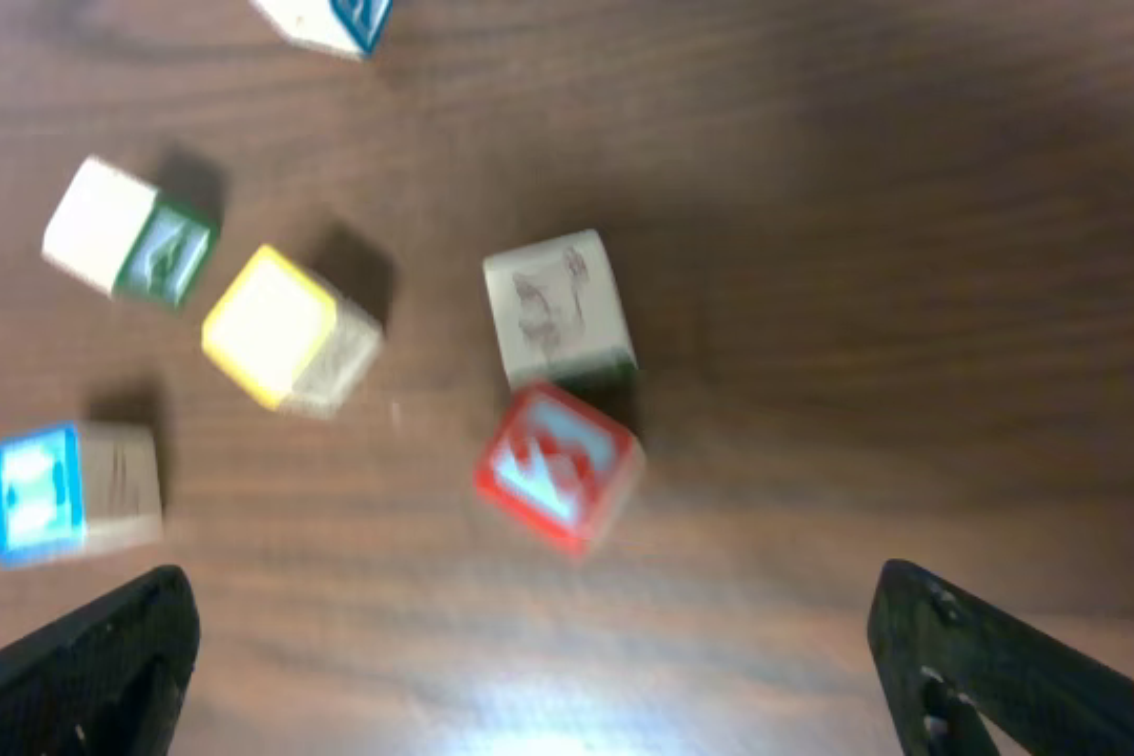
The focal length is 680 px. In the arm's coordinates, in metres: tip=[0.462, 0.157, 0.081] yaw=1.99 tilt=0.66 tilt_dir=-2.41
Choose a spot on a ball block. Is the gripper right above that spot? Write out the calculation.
Ball block: pixel (561, 463)
Where the gripper would land: (600, 570)
Offset right in the picture ≈ -0.005 m
Offset up in the picture ≈ 0.026 m
Picture right, in the arm's axes = (cos(yaw), sin(yaw)) = (cos(1.99), sin(1.99)) = (-0.407, 0.913)
Picture up, in the arm's axes = (-sin(yaw), cos(yaw)) = (-0.913, -0.407)
Move = offset right × picture right + offset up × picture up = -0.005 × (-0.407, 0.913) + 0.026 × (-0.913, -0.407) = (-0.022, -0.015) m
New position = tip + move = (0.462, 0.157) + (-0.022, -0.015) = (0.440, 0.142) m
Length of the move = √((-0.022)² + (-0.015)²) = 0.027 m
Lined up (within 0.02 m)? 0.027 ≥ 0.02, so no
